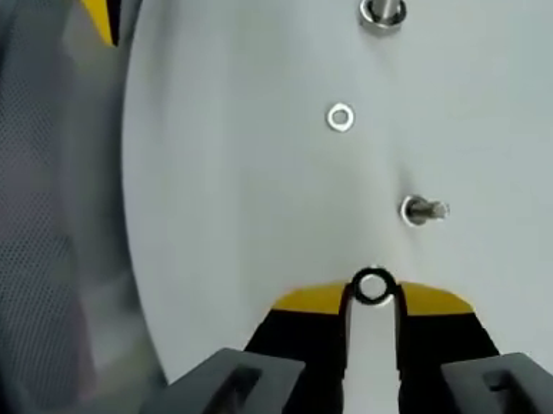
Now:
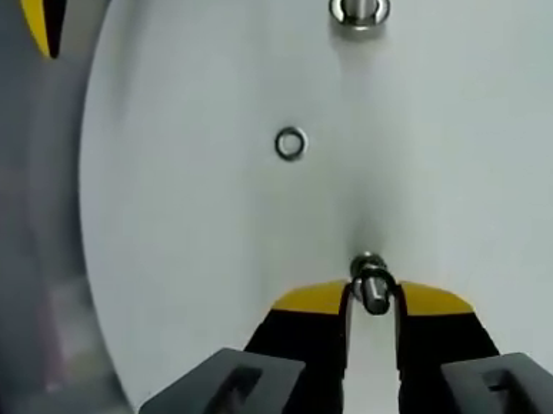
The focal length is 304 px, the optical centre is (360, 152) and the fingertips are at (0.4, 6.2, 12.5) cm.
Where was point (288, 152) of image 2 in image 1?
[338, 126]
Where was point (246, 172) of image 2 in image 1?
[287, 160]
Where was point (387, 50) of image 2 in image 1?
[404, 48]
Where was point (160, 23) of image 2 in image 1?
[200, 23]
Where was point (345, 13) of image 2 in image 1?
[372, 13]
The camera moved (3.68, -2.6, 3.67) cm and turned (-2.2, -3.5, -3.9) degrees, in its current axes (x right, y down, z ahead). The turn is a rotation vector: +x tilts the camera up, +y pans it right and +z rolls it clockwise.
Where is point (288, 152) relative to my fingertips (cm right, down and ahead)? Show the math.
In image 1: (338, 126)
Lens distortion: small
Corrected for the turn = (338, 126) rotated by (2.2, 3.5, 3.9) degrees = (359, 113)
Disparity in x = 359 − 288 = 71 px
Pixels from centre = 359 − 360 = -1 px
Depth = (focal length × move right − pixels from centre × move ahead) / disparity = (304 × 3.68 − (-1) × 3.67) / 71 = (1118.72 − (-3.67)) / 71 = 1122.39 / 71 = 15.8 cm
Right of the camera = (x − centre x) × depth / focal length = (288 − 360) × 15.8 / 304 = -3.7 cm
Down from the camera = (y − centre y) × depth / focal length = (152 − 152) × 15.8 / 304 = 0.0 cm
From the fingertips = (right, down, depth) − fingertips = (-3.7, 0.0, 15.8) − (0.4, 6.2, 12.5) = (-4.1, -6.2, 3.3) cm
Would closing now pinch that exact spot? no
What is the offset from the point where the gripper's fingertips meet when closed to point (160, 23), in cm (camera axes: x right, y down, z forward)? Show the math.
In image 1: (200, 23)
Lens distortion: too large to triangulate
Estimated depth ≈ 17.9 cm
Right of the camera ≈ -15.2 cm
Down from the camera ≈ -9.8 cm
From the fingertips = (right, down, depth) − fingertips = (-15.2, -9.8, 17.9) − (0.4, 6.2, 12.5) = (-15.6, -16.0, 5.4) cm
Would closing now pinch that exact spot? no
